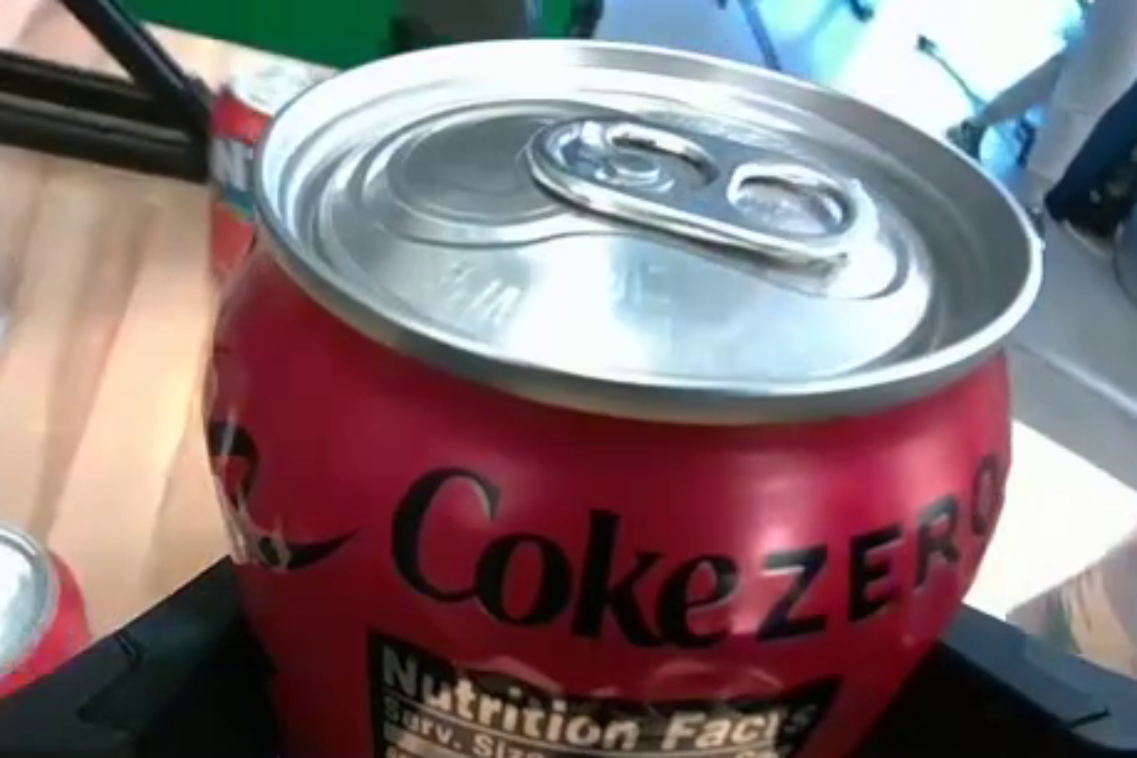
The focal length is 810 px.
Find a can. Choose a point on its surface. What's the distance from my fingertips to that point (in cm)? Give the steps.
Where the fingertips would meet: at (564, 576), depth ≈ 10.9 cm
Can: at (627, 496), depth ≈ 5.6 cm
Forward = object depth − fingertip depth = 5.6 − 10.9 = -5.3 cm
Right of the fingertips ≈ -0.1 cm
Down from the fingertips ≈ -1.4 cm
Distance = √(forward² + right² + down²) = √((-5.3)² + (-0.1)² + (-1.4)²) = 5.5 cm
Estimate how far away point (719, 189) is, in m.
0.072
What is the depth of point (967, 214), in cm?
7.3
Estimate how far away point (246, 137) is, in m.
0.402
